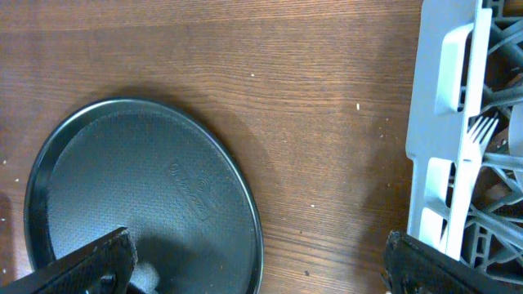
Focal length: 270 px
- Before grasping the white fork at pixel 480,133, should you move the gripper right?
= Yes.
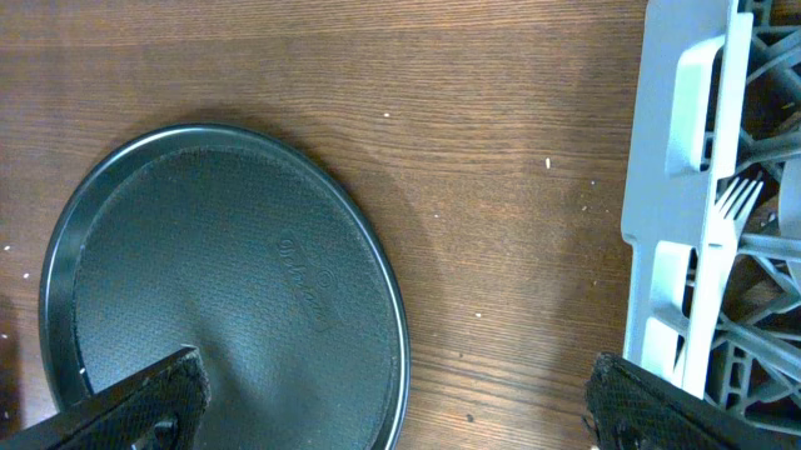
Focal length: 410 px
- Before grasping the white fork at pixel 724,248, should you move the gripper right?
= Yes.
